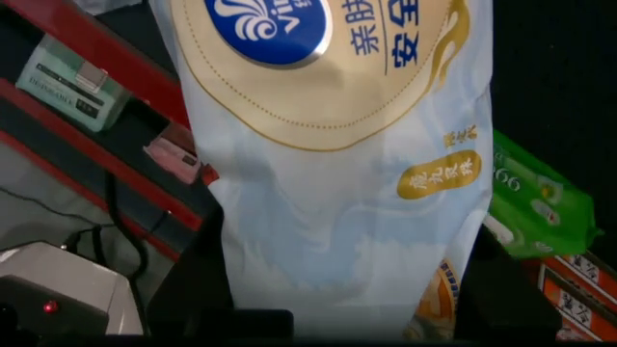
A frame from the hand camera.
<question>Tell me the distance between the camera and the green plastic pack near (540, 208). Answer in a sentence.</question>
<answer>In this image, the depth of the green plastic pack near (540, 208) is roughly 9.3 inches.</answer>
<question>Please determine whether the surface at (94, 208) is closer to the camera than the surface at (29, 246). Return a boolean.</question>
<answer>False</answer>
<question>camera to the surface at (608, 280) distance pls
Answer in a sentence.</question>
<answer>Measured from the camera, the surface at (608, 280) is 12.1 inches away.</answer>
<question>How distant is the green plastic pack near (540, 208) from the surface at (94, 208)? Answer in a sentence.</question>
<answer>In the real scene, the surface at (94, 208) and the green plastic pack near (540, 208) are separated by 48.4 inches, point to point.</answer>
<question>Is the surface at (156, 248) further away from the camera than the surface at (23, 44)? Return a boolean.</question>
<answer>True</answer>
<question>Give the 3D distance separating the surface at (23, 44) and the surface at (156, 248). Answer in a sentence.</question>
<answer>A string stretched from the surface at (23, 44) to the surface at (156, 248) would measure 24.9 inches.</answer>
